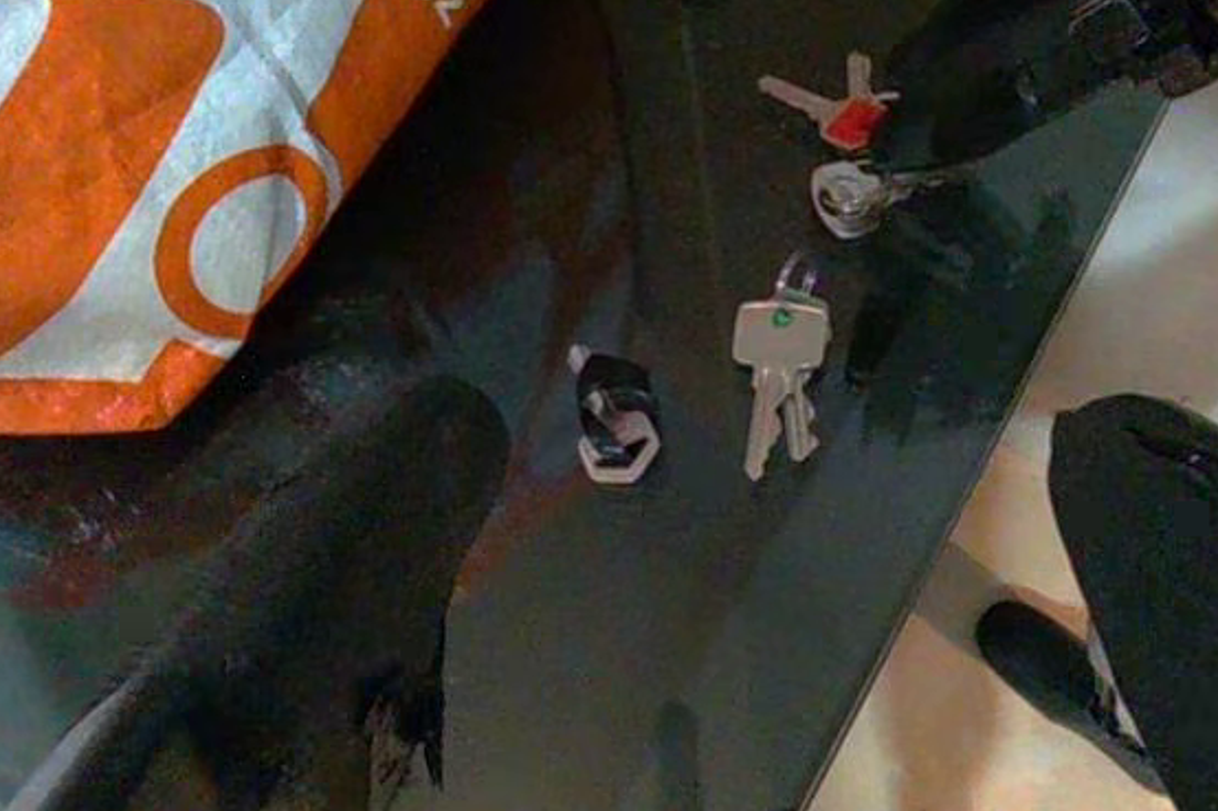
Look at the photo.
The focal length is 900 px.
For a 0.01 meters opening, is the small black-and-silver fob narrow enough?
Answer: nope
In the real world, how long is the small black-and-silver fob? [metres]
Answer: 0.039
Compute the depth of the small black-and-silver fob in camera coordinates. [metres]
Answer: 0.255
